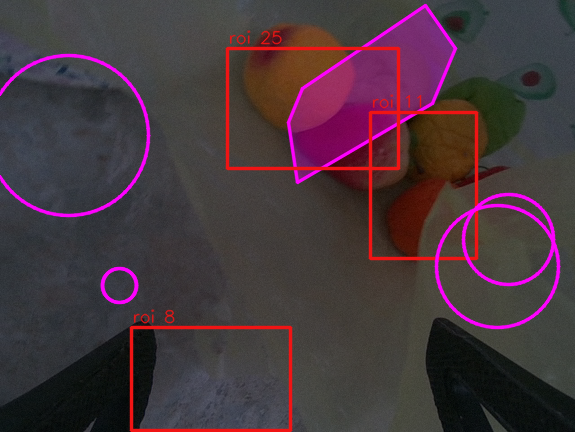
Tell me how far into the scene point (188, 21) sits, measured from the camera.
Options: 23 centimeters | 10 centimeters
23 centimeters

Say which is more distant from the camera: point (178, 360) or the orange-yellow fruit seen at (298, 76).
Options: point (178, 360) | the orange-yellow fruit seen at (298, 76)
the orange-yellow fruit seen at (298, 76)

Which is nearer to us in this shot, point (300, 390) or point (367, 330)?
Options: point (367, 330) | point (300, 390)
point (300, 390)

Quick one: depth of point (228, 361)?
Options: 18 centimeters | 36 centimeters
18 centimeters

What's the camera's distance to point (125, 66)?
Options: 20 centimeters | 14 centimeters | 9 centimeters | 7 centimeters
20 centimeters

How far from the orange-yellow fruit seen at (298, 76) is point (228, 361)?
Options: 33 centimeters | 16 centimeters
16 centimeters

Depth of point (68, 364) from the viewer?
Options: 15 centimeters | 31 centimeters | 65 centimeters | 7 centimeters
15 centimeters

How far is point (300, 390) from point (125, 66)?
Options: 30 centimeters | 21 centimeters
21 centimeters

